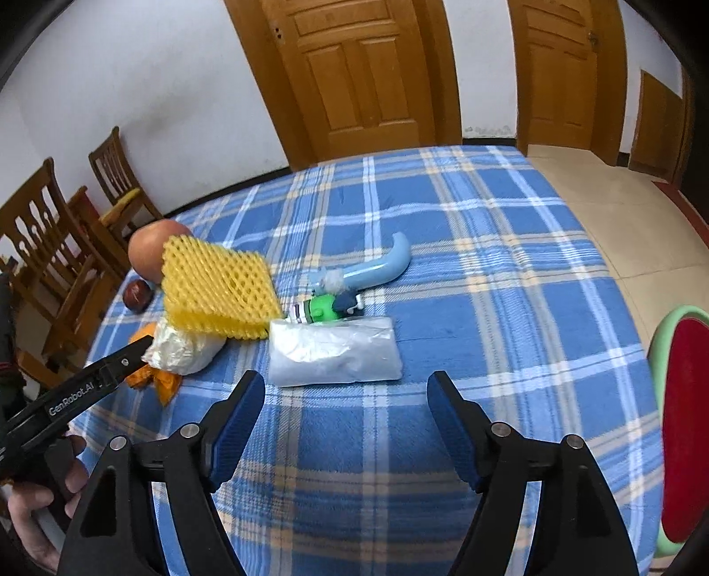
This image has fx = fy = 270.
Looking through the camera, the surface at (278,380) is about 13.9 cm away.
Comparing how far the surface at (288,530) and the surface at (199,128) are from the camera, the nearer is the surface at (288,530).
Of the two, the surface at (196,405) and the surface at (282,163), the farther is the surface at (282,163).
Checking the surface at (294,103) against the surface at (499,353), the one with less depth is the surface at (499,353).
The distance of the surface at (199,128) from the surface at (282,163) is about 54.8 cm.
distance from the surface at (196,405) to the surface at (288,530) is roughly 10.2 cm
